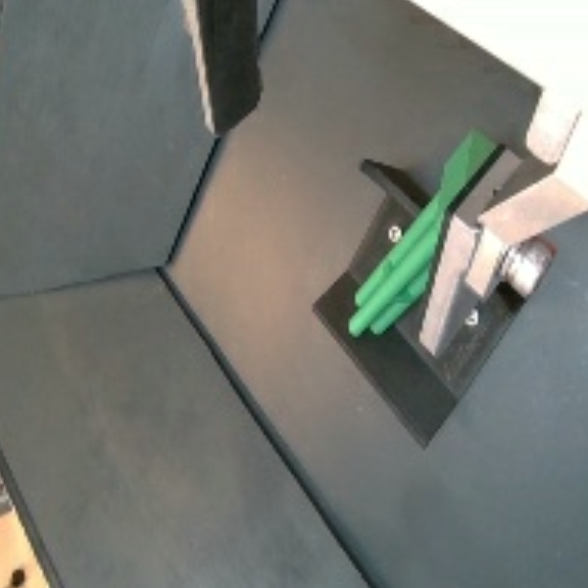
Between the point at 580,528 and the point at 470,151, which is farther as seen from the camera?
the point at 580,528

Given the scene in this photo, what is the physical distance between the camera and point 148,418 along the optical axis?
1.539ft

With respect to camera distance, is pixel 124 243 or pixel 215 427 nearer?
pixel 215 427

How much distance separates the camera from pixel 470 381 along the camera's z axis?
1.164ft

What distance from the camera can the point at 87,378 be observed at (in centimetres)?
48.7

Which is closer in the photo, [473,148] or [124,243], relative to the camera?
[473,148]

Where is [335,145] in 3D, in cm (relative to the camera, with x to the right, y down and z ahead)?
(3.6, -9.6, 40.9)

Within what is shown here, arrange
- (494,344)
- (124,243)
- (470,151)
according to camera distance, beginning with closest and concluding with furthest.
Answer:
(470,151) < (494,344) < (124,243)

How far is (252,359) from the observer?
47.3 centimetres

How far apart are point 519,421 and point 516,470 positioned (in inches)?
1.10

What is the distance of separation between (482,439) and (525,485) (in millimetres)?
37

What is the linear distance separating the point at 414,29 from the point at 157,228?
0.958 feet

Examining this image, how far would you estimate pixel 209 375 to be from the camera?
0.483 m

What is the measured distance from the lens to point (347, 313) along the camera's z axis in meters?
0.386

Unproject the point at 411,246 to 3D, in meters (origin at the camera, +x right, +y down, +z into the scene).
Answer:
(0.076, -0.023, 0.307)

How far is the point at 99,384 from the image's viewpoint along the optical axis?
0.484 m

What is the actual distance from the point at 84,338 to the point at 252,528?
0.233 m

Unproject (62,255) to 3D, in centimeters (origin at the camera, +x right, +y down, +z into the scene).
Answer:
(-24.6, -3.1, 51.0)

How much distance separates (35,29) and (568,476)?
508 mm

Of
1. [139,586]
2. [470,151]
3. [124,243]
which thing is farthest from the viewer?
[124,243]

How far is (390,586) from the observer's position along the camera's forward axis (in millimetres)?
409

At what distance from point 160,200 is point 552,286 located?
36.3 cm

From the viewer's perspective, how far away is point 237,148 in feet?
1.528
